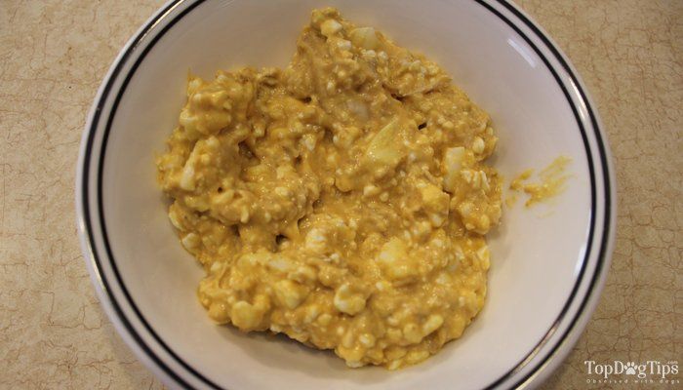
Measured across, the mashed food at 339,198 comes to 108 mm.
